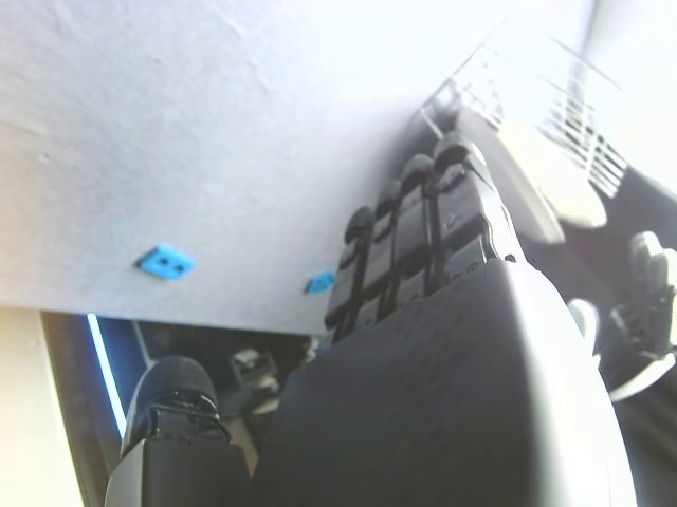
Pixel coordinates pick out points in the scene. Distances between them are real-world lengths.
est. distance the point at (293, 40) to the point at (377, 150): 6 in
depth at the point at (377, 150): 15 in
the point at (306, 130) depth: 12 in
depth of the point at (114, 352): 22 in
which farther the point at (139, 54) or the point at (293, 40): The point at (293, 40)
